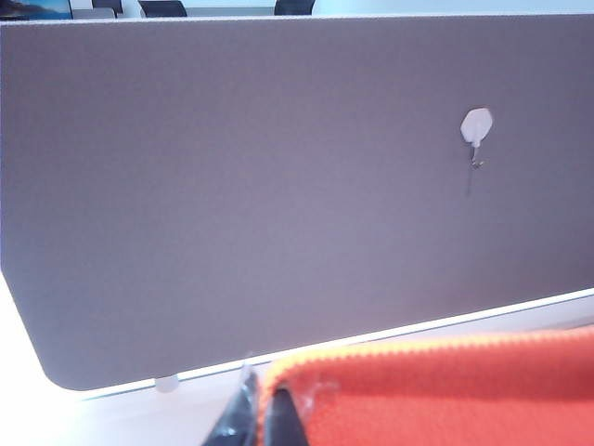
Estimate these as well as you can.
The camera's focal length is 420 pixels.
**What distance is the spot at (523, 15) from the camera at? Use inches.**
~13.9 in

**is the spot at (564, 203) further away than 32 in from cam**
no

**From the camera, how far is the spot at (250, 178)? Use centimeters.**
~35.5 cm

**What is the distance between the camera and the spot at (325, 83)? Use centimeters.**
~33.5 cm

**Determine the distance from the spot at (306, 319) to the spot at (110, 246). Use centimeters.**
~20.4 cm

